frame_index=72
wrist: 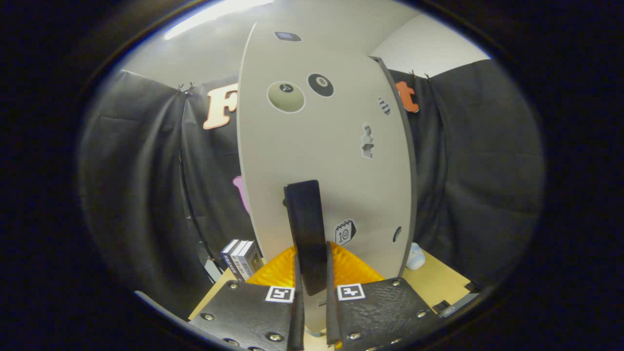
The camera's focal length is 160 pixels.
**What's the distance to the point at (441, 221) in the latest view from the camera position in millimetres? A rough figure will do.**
about 719 mm

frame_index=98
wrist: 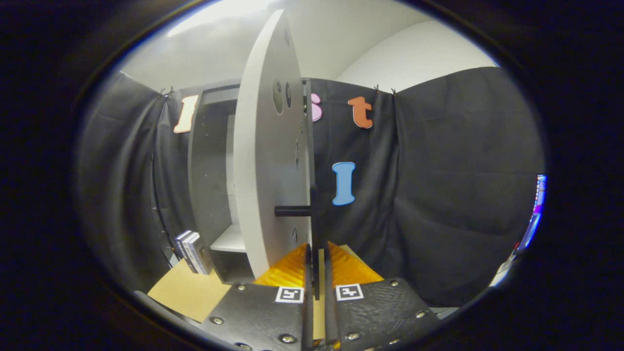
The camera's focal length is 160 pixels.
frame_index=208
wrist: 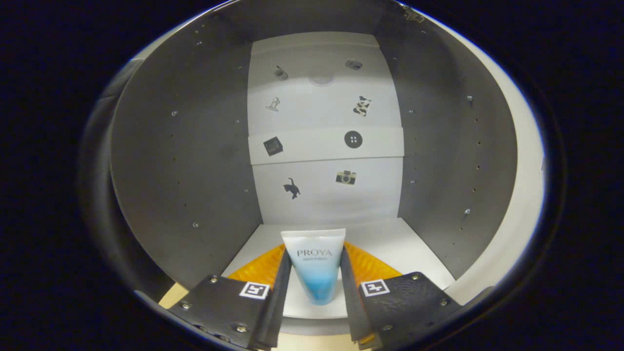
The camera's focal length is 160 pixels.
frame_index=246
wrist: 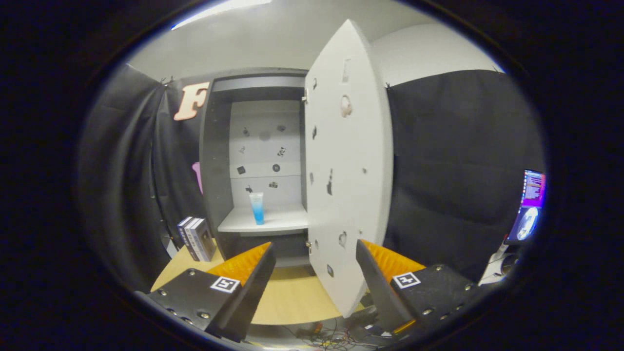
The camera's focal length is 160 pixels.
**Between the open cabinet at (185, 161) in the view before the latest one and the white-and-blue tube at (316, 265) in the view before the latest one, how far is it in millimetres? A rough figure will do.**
about 198 mm

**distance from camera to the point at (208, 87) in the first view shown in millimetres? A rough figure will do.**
about 607 mm

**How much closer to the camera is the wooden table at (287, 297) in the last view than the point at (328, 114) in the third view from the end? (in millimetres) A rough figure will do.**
263 mm

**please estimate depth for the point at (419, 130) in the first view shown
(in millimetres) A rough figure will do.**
about 638 mm

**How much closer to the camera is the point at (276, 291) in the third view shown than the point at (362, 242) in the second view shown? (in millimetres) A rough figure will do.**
798 mm

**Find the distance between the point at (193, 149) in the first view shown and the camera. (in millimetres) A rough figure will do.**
about 659 mm

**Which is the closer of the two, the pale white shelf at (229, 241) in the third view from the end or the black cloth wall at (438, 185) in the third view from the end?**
the pale white shelf

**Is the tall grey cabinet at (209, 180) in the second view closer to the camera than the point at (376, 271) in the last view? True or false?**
false

